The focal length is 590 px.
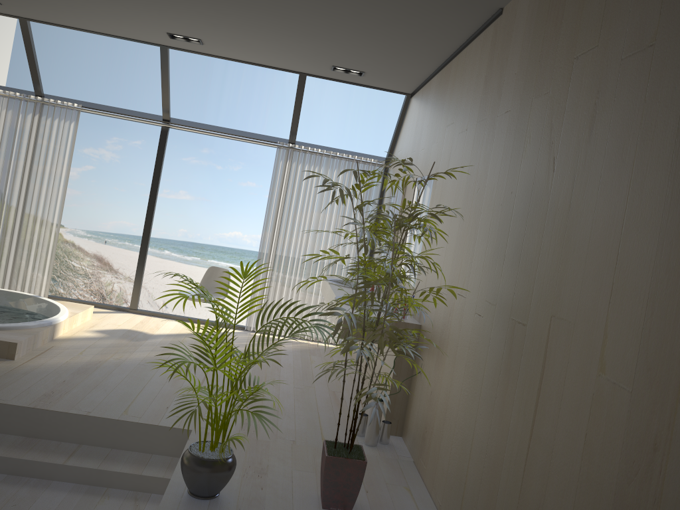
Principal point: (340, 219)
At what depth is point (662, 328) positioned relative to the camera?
1.55m

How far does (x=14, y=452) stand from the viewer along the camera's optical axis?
10.5 feet

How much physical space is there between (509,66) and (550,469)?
2021 millimetres

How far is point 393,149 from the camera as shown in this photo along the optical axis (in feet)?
21.1

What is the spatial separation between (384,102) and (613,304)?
49.9 ft

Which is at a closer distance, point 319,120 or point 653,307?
point 653,307

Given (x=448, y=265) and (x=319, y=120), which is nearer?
(x=448, y=265)

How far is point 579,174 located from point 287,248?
4.54 m

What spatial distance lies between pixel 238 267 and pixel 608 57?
15171 mm

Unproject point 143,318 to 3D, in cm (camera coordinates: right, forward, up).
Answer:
(-207, 620, -104)

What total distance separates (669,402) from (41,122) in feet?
20.7

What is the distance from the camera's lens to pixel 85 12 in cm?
505

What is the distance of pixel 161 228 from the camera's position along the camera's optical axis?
16207 mm

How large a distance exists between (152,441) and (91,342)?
182 cm

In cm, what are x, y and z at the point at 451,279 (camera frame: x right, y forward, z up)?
(66, 349, -36)

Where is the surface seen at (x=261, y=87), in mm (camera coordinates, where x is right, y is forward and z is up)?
(-2206, 16618, 3724)

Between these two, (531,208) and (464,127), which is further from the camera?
(464,127)

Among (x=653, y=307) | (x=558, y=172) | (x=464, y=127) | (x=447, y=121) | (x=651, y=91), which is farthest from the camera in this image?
(x=447, y=121)

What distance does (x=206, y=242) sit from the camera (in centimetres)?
1650

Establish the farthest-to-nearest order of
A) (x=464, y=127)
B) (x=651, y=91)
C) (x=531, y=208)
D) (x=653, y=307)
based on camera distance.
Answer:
(x=464, y=127) > (x=531, y=208) > (x=651, y=91) > (x=653, y=307)

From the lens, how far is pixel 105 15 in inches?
198

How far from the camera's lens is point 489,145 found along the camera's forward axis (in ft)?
10.6

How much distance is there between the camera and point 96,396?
376 centimetres
